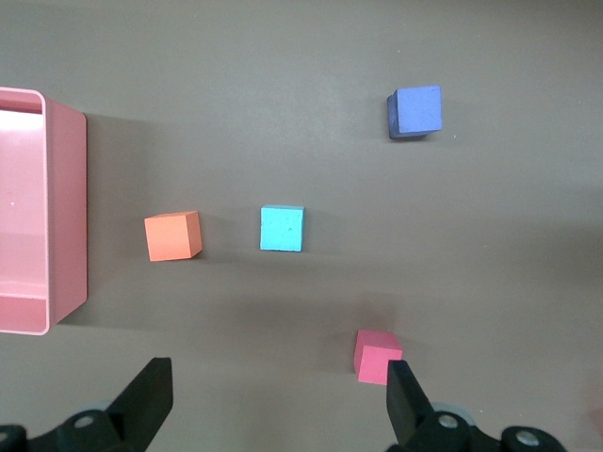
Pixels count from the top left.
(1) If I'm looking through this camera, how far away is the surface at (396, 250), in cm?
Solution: 57.9
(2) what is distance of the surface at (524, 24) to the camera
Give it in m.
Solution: 0.530
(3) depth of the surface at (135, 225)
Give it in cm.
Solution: 57.4
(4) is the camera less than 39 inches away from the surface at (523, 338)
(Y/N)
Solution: Y
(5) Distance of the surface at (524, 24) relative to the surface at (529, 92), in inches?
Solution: 3.8
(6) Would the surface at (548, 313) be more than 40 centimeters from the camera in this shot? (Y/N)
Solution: Y
